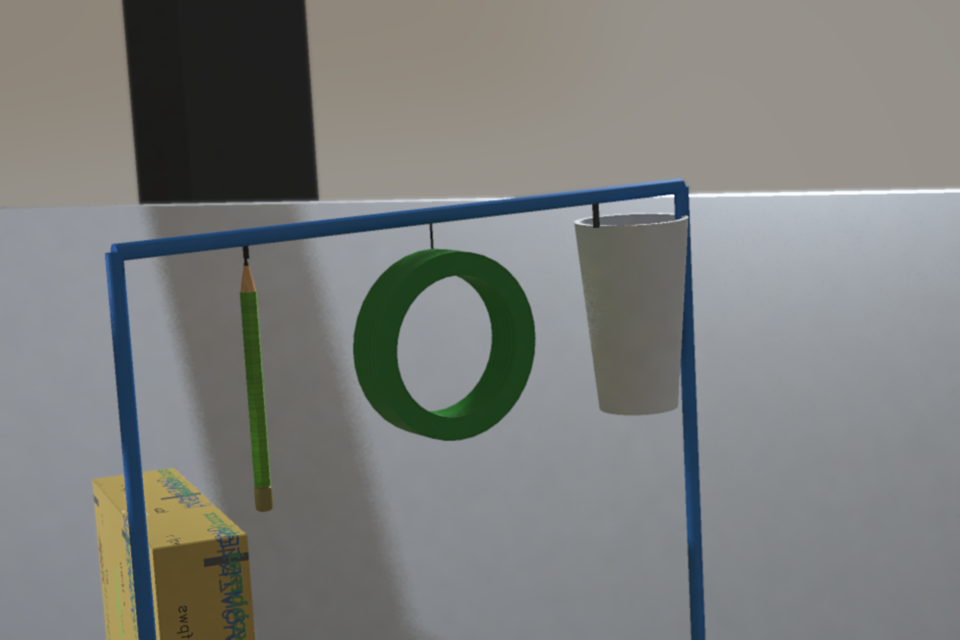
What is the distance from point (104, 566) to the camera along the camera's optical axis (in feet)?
3.906

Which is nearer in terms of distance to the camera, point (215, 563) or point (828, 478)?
point (215, 563)

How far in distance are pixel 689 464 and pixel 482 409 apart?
17.1cm

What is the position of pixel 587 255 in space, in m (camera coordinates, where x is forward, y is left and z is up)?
(1.055, -0.062, 0.037)

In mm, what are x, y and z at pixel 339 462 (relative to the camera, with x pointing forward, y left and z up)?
(1679, 129, -131)

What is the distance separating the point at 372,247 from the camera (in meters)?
1.630

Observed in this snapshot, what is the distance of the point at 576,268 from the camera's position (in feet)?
5.118

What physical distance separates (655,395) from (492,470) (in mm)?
574

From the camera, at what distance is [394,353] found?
3.118ft

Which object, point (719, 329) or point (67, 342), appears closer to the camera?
point (719, 329)

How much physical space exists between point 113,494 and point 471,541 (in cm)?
54.3

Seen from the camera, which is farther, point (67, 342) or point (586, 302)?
point (67, 342)

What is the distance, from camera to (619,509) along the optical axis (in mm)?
1582

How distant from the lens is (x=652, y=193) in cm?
105.8

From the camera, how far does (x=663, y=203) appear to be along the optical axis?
4.992ft

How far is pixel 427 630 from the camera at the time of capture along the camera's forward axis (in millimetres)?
1673

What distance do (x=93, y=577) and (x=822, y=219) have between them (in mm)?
808

